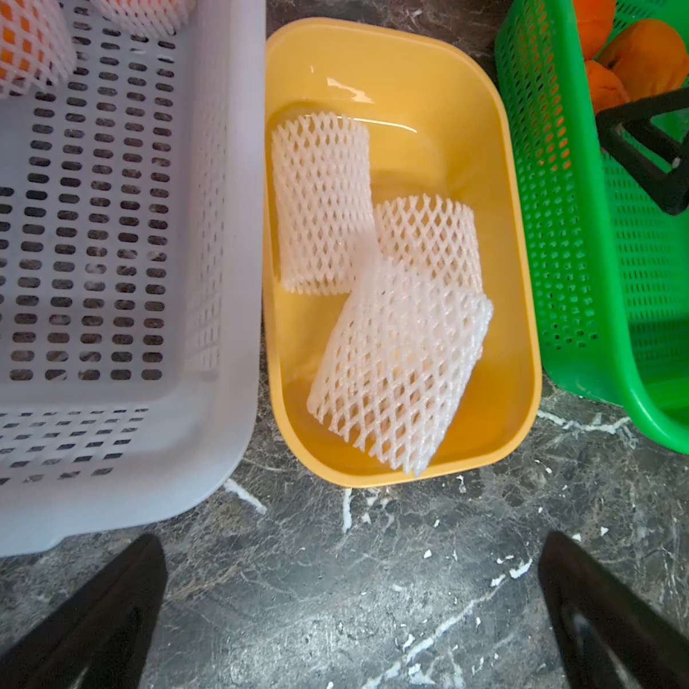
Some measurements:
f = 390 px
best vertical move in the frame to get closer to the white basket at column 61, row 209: up
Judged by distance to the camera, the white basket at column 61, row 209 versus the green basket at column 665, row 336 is closer.
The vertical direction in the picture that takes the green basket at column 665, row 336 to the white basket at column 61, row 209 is up.
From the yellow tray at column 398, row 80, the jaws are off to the left as seen in the photo.
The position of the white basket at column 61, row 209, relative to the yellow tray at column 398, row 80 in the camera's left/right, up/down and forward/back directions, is 200 mm left, 93 mm down and 37 mm back.
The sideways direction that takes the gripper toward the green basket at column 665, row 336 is right.
